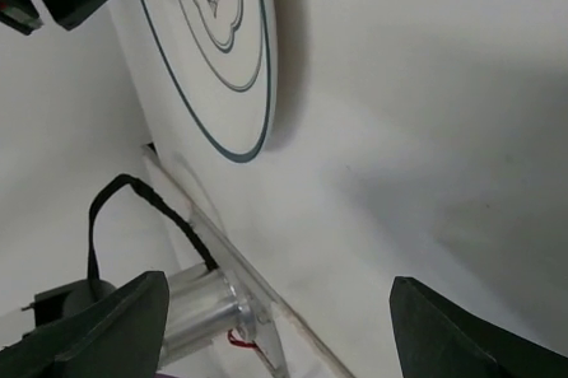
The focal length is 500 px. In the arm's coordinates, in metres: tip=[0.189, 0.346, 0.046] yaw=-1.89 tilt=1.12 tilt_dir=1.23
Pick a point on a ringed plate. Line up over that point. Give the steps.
Ringed plate: pixel (219, 18)
Spot straight below the gripper: (418, 228)
Error right in the image: about -0.157 m
Error up in the image: about 0.003 m
Image right, in the arm's axes = (cos(yaw), sin(yaw)) = (cos(-1.89), sin(-1.89)) = (-0.314, -0.949)
Image up, in the arm's axes = (-sin(yaw), cos(yaw)) = (0.949, -0.314)
Move = error right * image right + error up * image up = -0.157 * (-0.314, -0.949) + 0.003 * (0.949, -0.314) = (0.052, 0.148) m
New position = tip + move = (0.189, 0.346) + (0.052, 0.148) = (0.241, 0.494) m
Distance to move = sqrt(0.052^2 + 0.148^2) = 0.157 m
Lined up before the move (within 0.02 m)? 0.157 >= 0.02, so no
